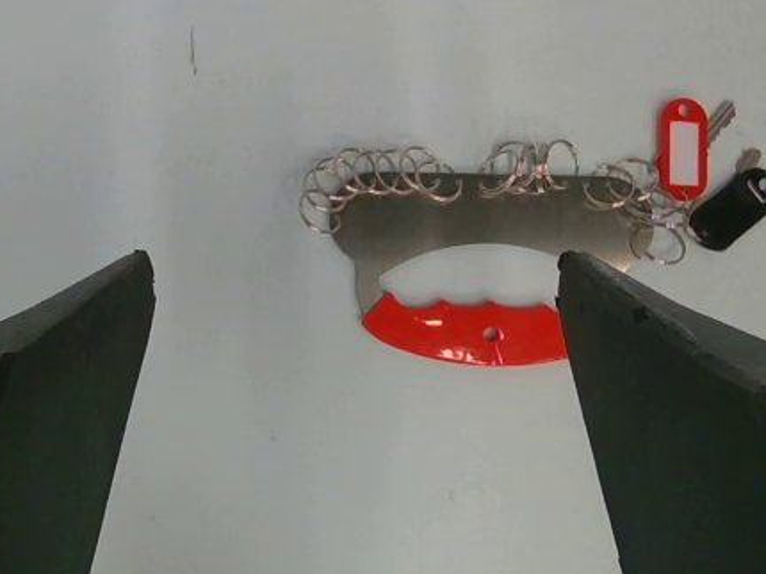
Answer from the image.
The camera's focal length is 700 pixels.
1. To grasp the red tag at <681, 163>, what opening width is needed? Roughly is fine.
2 centimetres
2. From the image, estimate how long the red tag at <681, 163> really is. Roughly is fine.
5 centimetres
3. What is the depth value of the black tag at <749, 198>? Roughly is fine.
32 centimetres
